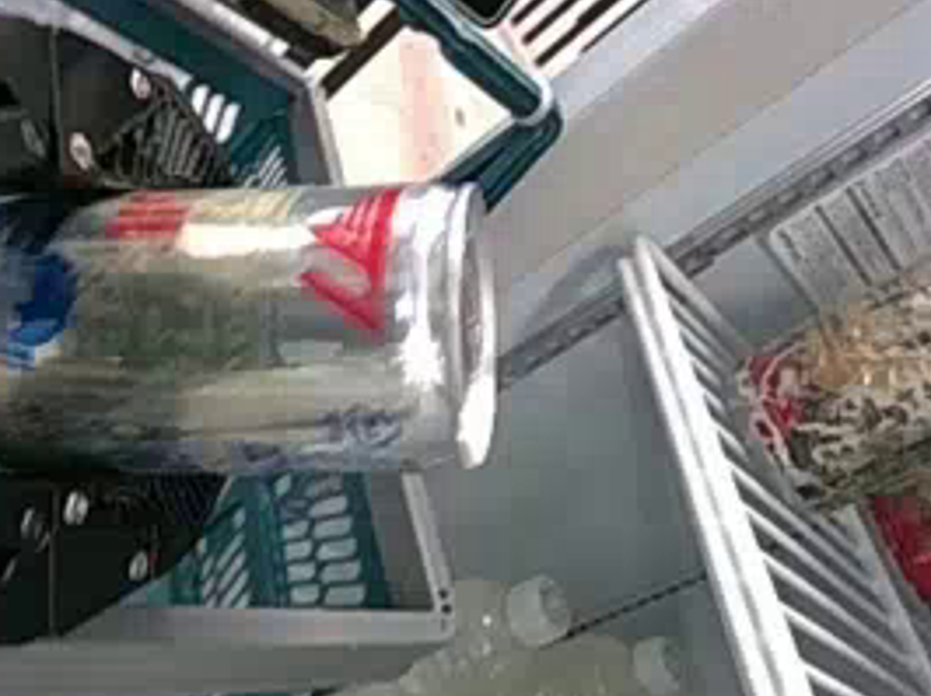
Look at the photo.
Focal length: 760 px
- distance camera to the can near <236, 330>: 128 mm.
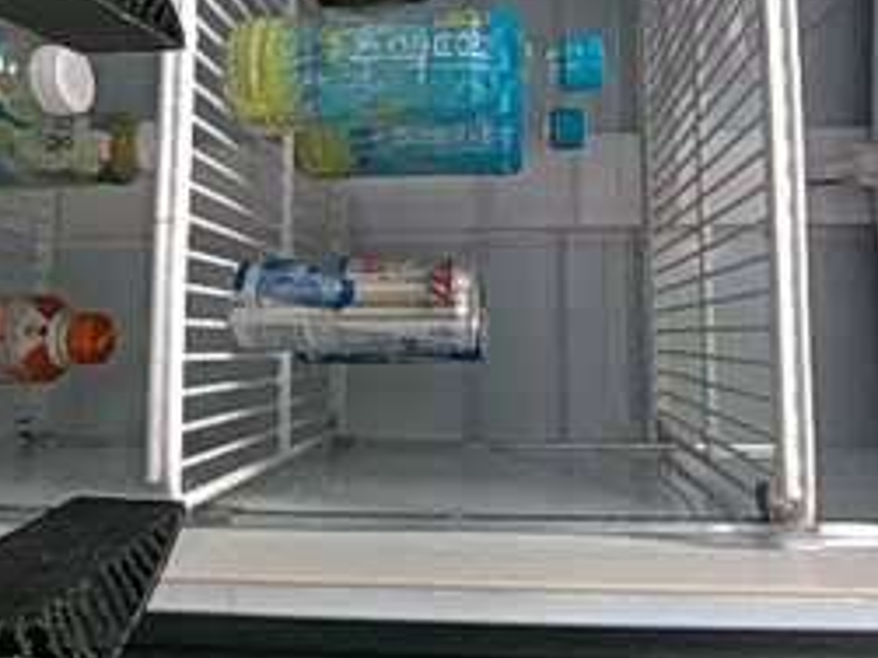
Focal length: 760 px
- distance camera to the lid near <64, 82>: 440 mm.
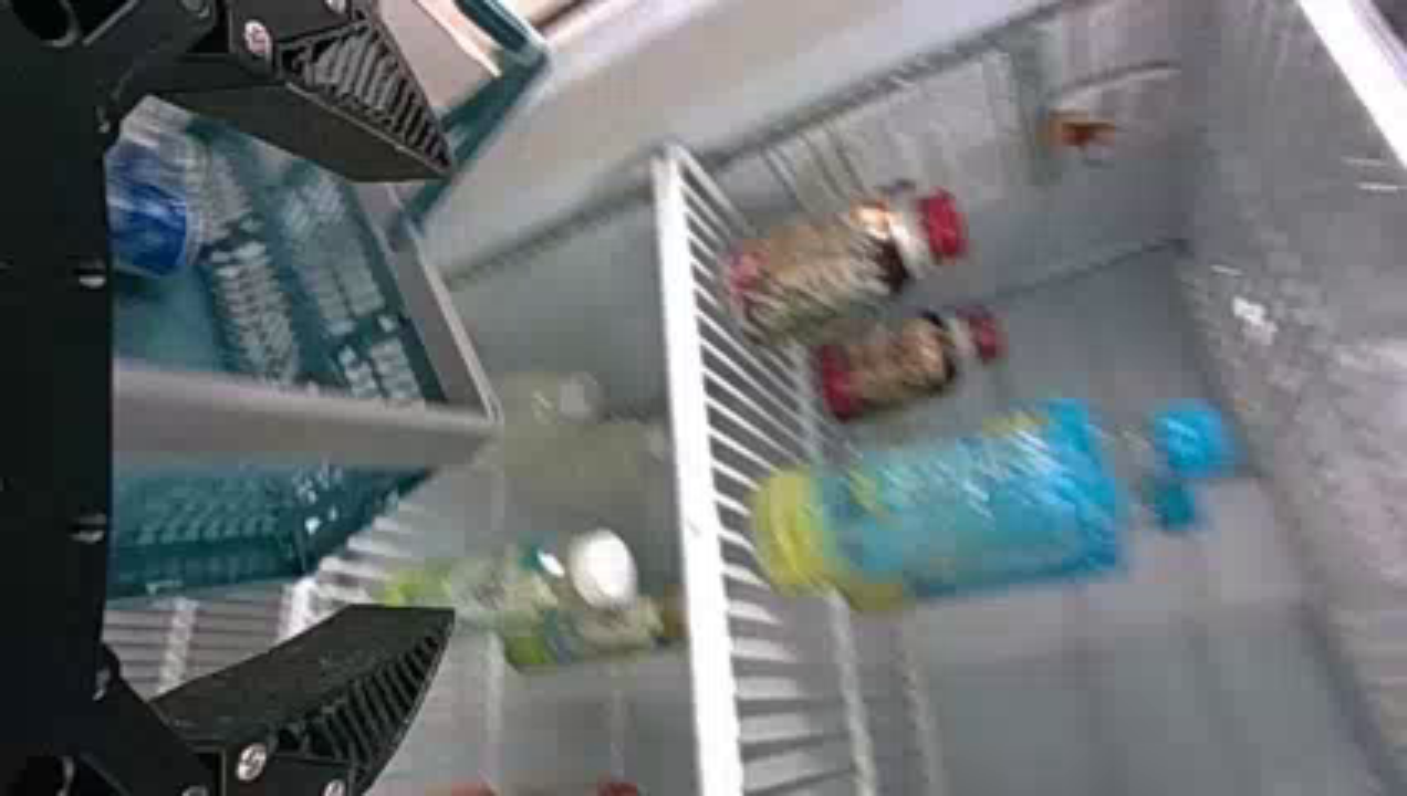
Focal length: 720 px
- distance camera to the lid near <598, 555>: 419 mm.
